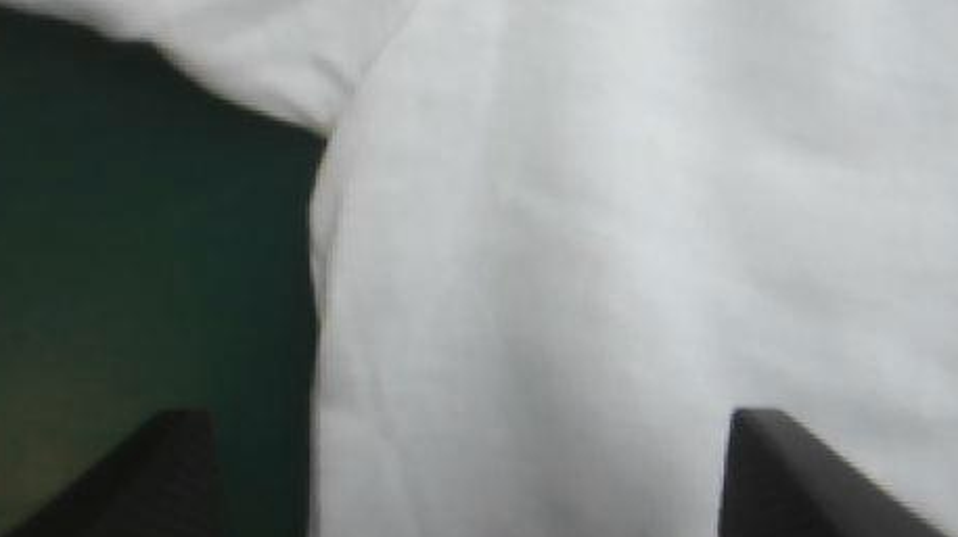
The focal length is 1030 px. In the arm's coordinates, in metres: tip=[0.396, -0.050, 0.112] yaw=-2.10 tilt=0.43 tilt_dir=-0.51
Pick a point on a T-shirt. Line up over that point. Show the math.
T-shirt: at (718, 78)
Going straight down, the gripper lands at: (479, 437)
Gap right in the image ≈ 0.037 m
Gap up in the image ≈ 0.053 m
Image right, in the arm's axes = (cos(yaw), sin(yaw)) = (cos(-2.10), sin(-2.10)) = (-0.505, -0.863)
Image up, in the arm's axes = (-sin(yaw), cos(yaw)) = (0.863, -0.505)
Move = gap right × image right + gap up × image up = 0.037 × (-0.505, -0.863) + 0.053 × (0.863, -0.505) = (0.027, -0.059) m
New position = tip + move = (0.396, -0.050) + (0.027, -0.059) = (0.423, -0.109) m
Length of the move = √(0.027² + (-0.059)²) = 0.065 m
Lined up before the move (within 0.02 m)? 0.065 ≥ 0.02, so no
